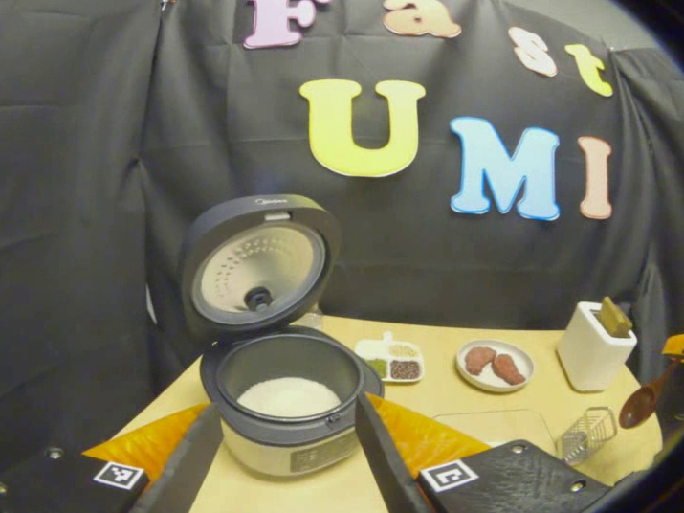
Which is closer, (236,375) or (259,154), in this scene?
(236,375)

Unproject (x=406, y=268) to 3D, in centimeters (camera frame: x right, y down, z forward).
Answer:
(19.3, 4.0, 89.8)

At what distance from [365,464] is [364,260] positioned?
631 mm

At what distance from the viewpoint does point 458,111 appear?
2.514 ft

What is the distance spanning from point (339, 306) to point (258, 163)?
56.1 centimetres

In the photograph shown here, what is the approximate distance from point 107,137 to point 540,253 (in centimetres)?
142.5

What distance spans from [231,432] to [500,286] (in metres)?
0.87

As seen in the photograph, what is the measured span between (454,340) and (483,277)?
235 mm

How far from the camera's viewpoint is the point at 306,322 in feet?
2.20

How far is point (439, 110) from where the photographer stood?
30.51 inches

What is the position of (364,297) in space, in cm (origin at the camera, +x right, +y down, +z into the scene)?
(6.9, 14.1, 93.1)

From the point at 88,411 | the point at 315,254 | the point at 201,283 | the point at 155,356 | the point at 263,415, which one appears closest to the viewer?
the point at 263,415

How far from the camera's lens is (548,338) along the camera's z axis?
0.82 meters

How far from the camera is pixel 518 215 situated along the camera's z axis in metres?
0.83

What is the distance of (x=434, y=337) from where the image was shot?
2.777ft

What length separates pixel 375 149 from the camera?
0.81m

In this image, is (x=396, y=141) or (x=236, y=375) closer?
(x=236, y=375)

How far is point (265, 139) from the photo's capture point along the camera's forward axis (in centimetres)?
83.6

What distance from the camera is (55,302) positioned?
54.3cm

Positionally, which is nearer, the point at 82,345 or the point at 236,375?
the point at 236,375

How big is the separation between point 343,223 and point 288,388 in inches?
21.64

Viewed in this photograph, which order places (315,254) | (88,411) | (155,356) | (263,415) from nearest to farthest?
(263,415) < (315,254) < (88,411) < (155,356)

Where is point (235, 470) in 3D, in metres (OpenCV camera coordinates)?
(-0.154, 0.398, 0.359)
